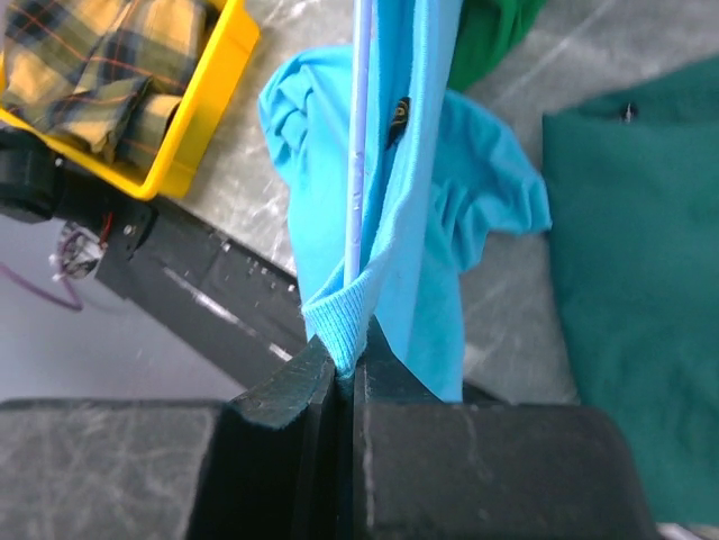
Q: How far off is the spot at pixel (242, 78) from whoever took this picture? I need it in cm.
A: 51.4
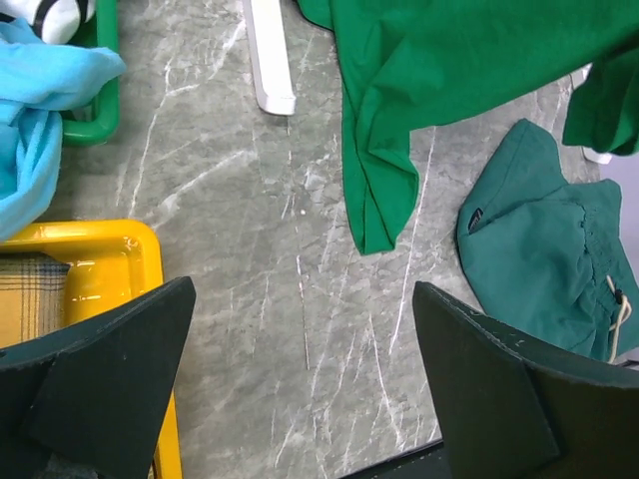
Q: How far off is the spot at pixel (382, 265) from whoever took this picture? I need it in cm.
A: 41.9
